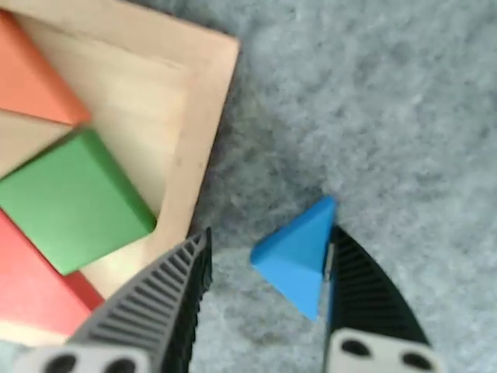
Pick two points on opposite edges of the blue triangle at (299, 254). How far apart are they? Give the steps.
True span ≈ 2.3 cm
Edges: (255, 247), (324, 258)
Span in pixels = √((324 - 255)² + (258 - 247)²) = 70 px
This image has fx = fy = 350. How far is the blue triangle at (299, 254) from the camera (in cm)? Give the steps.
Depth = focal length × true span / span in pixels = 350 × 2.3 / 70 = 11.5 cm
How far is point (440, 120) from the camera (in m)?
0.101
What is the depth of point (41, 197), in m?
0.101
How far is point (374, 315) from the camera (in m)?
0.082
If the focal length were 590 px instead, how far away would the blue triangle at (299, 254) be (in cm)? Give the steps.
Depth = focal length × true span / span in pixels = 590 × 2.3 / 70 = 19.4 cm
